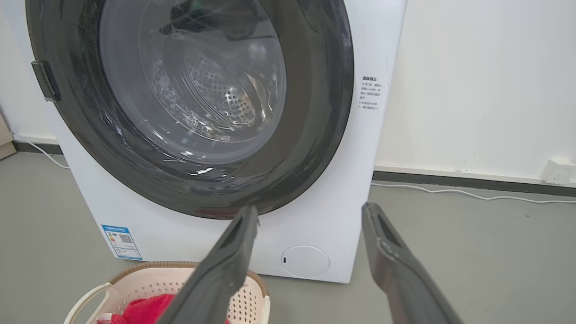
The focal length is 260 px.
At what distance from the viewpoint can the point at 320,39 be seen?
0.304 m

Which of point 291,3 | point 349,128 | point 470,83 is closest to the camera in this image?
point 291,3

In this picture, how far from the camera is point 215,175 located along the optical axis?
17.78 inches

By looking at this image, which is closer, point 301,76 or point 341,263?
point 301,76

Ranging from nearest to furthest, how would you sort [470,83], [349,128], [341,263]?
1. [349,128]
2. [341,263]
3. [470,83]

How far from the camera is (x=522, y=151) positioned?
0.830 meters

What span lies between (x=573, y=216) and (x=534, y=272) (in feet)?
1.153

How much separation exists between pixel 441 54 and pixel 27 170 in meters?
1.615

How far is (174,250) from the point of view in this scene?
60.8 cm

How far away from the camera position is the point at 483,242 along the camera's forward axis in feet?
2.231

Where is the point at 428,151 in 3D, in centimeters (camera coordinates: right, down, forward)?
(50.5, -3.8, 89.3)

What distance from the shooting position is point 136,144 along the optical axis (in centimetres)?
45.7

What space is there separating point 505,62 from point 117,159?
3.316 feet

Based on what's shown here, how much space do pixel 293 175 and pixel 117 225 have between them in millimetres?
450

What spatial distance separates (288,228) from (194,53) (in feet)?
1.145

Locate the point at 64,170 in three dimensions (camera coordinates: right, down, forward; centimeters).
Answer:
(-90.6, 3.6, 108.0)

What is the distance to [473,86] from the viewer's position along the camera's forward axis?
76.0cm

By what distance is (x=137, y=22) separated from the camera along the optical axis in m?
0.392

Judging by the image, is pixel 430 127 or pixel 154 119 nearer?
pixel 154 119

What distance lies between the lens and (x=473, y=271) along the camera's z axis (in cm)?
60.6

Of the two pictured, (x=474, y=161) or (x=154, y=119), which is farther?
(x=474, y=161)

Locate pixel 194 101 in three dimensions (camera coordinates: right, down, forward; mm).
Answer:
(-155, -100, 441)

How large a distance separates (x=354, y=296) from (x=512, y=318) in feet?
1.117
